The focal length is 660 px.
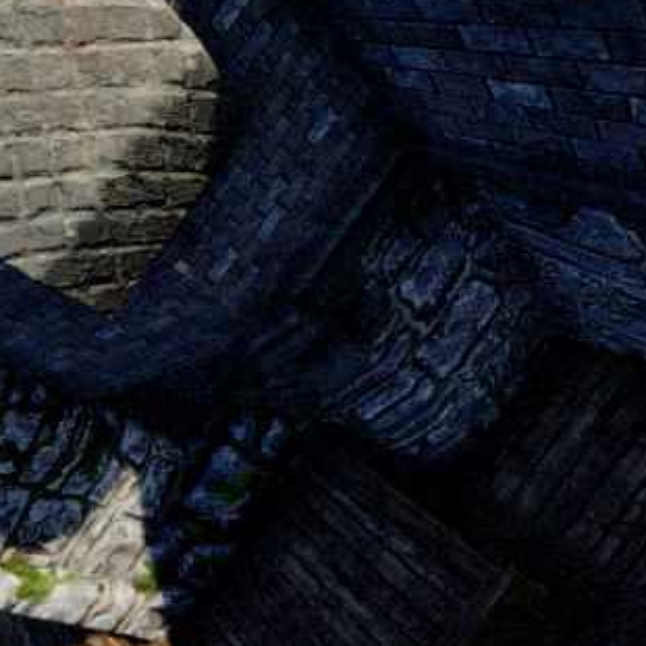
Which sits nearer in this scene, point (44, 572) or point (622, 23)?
point (622, 23)

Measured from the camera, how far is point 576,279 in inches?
266

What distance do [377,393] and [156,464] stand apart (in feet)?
7.69

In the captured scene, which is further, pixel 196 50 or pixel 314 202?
pixel 314 202

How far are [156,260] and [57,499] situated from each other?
115 inches

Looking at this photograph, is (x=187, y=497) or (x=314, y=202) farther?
(x=187, y=497)

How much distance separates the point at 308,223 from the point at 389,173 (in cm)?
70

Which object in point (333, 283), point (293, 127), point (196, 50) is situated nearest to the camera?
point (196, 50)

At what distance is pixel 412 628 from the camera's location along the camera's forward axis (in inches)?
223

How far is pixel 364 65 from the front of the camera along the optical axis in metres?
4.34

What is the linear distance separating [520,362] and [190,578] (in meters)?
4.55

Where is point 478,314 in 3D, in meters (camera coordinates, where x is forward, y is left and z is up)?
(7.31, -1.57, 0.05)

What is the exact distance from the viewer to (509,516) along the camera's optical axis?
7755mm

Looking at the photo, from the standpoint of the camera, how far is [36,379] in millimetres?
5221

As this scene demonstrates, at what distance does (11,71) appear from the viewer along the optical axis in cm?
264

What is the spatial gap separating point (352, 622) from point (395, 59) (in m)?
4.64

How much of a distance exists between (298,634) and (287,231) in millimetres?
3905

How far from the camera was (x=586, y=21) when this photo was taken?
2.93 m

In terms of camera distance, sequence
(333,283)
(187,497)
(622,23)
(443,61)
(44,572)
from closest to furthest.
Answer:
(622,23), (443,61), (333,283), (44,572), (187,497)

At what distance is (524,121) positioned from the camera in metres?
3.83

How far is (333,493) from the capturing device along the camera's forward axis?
21.9ft

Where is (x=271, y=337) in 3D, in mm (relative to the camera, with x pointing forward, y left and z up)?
(4670, 389, -116)

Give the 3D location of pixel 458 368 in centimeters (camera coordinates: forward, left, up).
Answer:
(747, -141, -53)
